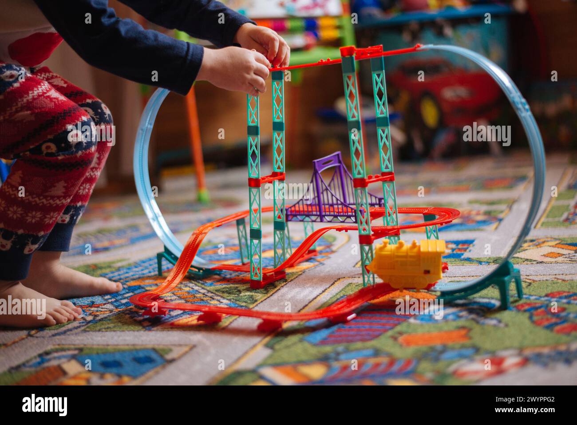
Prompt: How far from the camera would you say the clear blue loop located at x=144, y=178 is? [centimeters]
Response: about 137 centimeters

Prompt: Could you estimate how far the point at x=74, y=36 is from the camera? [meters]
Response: about 1.05 meters

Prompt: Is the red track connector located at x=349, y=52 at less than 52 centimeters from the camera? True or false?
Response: false

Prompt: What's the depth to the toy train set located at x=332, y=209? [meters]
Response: about 1.29 meters

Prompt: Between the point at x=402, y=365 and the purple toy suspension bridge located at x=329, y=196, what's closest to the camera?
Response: the point at x=402, y=365

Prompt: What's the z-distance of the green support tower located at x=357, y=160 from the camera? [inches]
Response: about 47 inches

